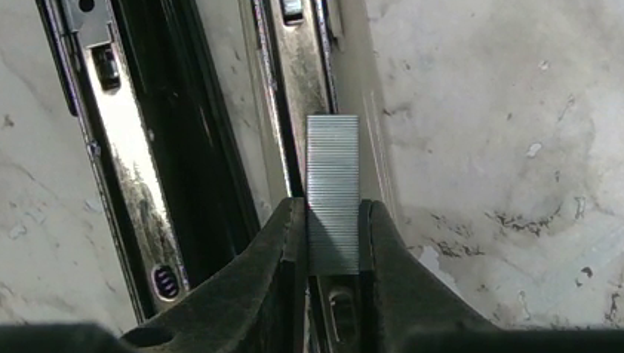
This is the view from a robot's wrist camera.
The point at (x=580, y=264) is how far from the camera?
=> Roughly 18.2 centimetres.
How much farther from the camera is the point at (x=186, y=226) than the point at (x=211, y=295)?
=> About 7.7 centimetres.
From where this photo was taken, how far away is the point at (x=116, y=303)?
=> Roughly 20.4 centimetres from the viewpoint.
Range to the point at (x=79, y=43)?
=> The camera is 15.9 centimetres from the point at (x=79, y=43).
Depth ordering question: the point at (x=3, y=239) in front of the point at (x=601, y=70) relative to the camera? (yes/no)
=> no
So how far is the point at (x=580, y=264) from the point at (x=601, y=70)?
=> Roughly 5.6 centimetres.
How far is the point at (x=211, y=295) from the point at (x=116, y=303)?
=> Estimated: 12.2 centimetres.
